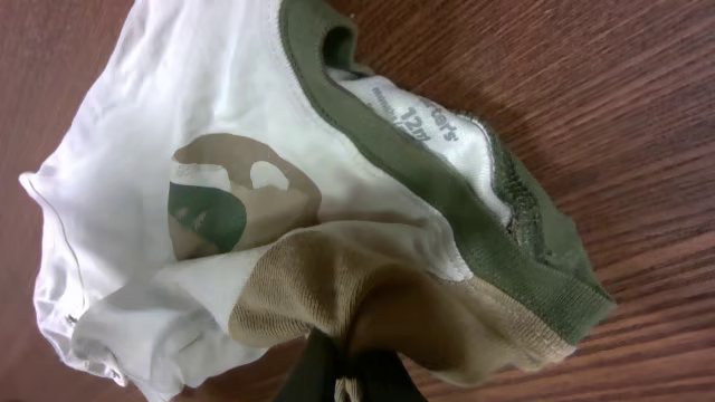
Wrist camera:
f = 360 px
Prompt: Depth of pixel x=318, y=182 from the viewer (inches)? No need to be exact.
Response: 5

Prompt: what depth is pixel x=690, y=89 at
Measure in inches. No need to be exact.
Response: 3

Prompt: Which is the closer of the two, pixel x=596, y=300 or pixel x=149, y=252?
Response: pixel x=596, y=300

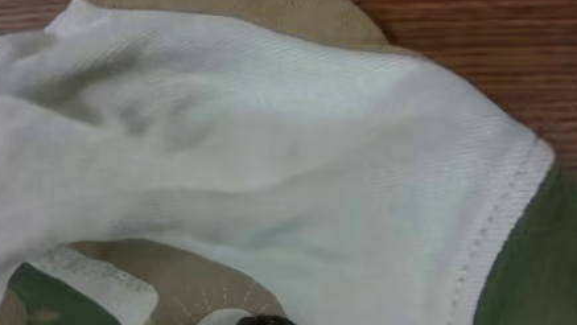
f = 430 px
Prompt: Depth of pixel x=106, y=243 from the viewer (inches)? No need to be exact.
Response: 4

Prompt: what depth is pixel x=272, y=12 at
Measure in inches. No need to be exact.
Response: 4

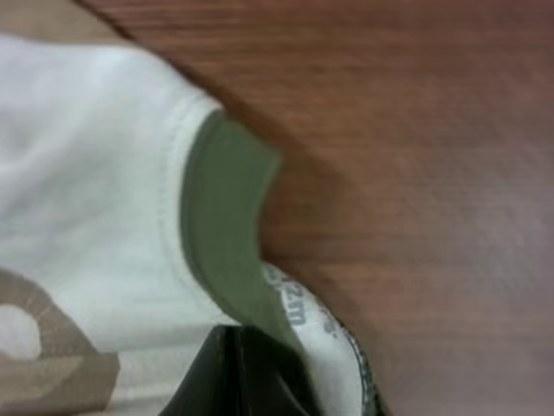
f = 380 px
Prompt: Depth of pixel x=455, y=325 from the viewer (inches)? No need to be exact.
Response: 4

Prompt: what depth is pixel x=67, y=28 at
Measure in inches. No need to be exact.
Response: 4

